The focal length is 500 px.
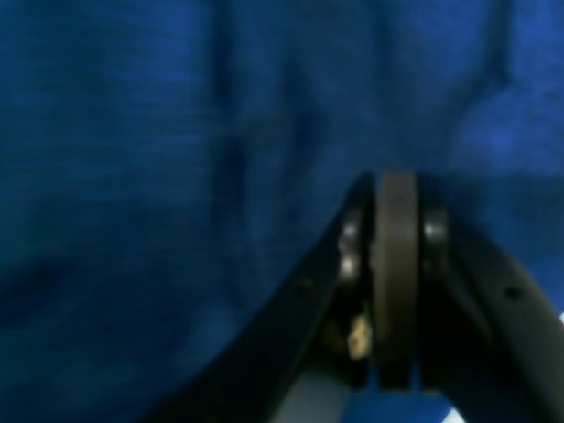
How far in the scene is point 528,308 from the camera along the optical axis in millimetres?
70

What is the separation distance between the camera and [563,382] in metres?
0.055

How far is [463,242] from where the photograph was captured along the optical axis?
0.089m

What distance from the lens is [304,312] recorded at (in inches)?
3.10

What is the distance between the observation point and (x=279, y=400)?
6.2cm

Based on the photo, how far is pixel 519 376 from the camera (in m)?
0.058

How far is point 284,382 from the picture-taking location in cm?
6.5

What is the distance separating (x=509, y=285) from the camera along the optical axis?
7.6 cm

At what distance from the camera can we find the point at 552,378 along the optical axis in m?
0.056
